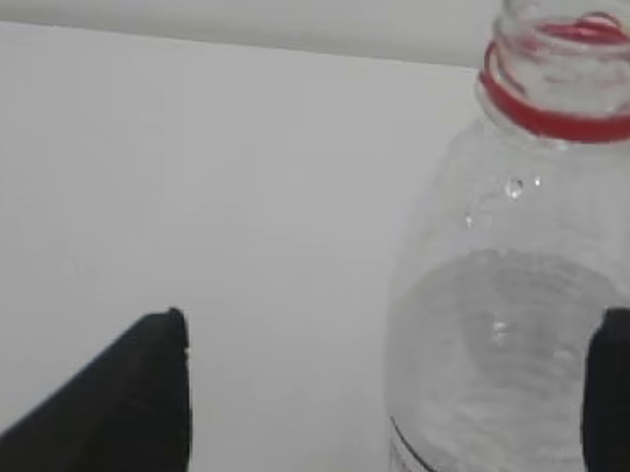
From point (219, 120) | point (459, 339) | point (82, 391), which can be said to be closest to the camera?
point (82, 391)

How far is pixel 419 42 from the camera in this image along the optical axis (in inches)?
20.52

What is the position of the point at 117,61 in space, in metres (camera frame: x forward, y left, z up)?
(0.532, 0.121, 0.108)

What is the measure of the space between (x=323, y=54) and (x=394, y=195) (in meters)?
0.14

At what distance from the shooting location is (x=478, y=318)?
16.2 centimetres

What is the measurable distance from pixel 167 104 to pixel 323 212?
13.2 cm

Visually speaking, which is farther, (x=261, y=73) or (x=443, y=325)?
(x=261, y=73)

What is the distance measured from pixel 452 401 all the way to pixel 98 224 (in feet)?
0.95

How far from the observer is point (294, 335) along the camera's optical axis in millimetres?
369

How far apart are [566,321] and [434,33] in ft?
1.26

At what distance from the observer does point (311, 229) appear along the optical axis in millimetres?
414

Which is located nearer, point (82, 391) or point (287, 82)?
point (82, 391)

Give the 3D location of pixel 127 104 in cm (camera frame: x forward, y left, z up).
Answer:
(49.9, 10.8, 7.6)

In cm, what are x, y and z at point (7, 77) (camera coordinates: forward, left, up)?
(52.4, 18.3, 9.6)

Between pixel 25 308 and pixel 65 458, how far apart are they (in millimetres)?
321

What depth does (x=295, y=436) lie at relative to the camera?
0.33m

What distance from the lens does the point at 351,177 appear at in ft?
1.45

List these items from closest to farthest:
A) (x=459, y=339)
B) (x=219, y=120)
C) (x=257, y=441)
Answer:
(x=459, y=339)
(x=257, y=441)
(x=219, y=120)

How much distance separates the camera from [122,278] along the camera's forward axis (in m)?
0.40

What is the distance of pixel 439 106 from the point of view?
48.4 centimetres

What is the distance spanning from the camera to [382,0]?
1.661 feet

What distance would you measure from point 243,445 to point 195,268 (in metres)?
0.10
